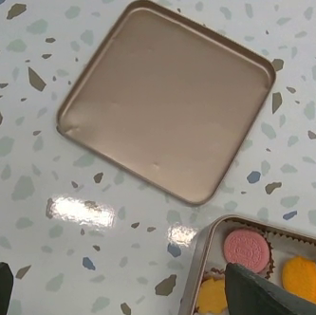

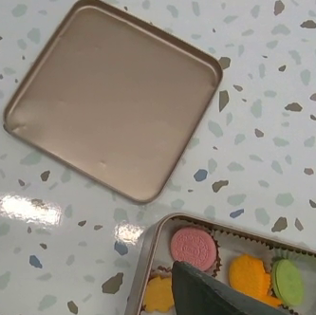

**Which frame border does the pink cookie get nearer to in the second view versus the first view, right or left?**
Left

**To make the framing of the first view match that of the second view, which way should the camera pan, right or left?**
Right

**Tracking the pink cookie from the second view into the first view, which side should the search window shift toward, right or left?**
Right

